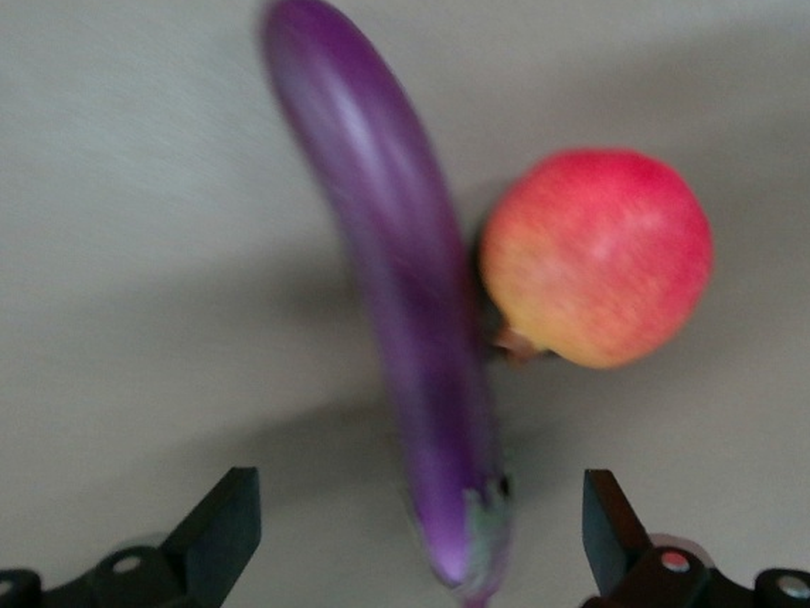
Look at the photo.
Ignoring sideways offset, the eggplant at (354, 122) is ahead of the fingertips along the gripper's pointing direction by 0.6 in.
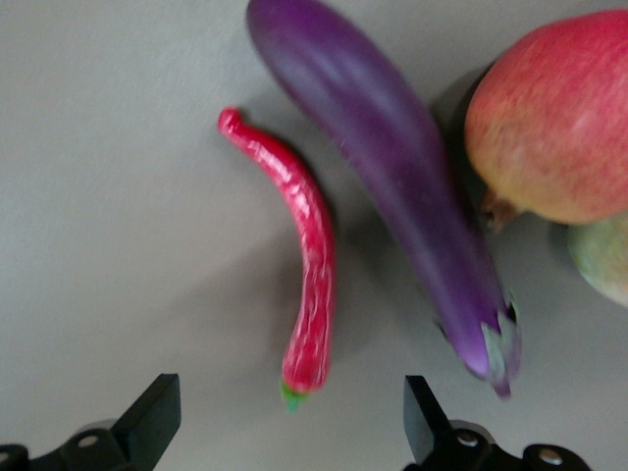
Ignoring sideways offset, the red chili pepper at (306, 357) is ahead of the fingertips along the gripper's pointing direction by 1.7 in.
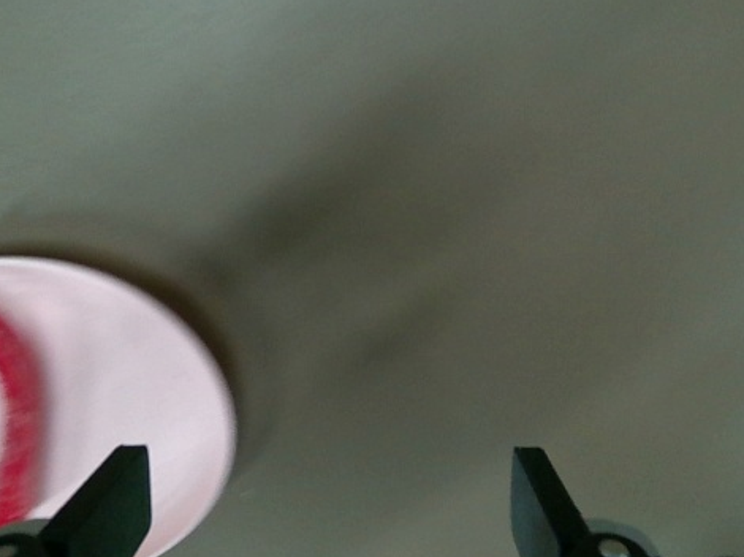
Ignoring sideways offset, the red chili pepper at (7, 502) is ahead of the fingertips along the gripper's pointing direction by 5.8 in.
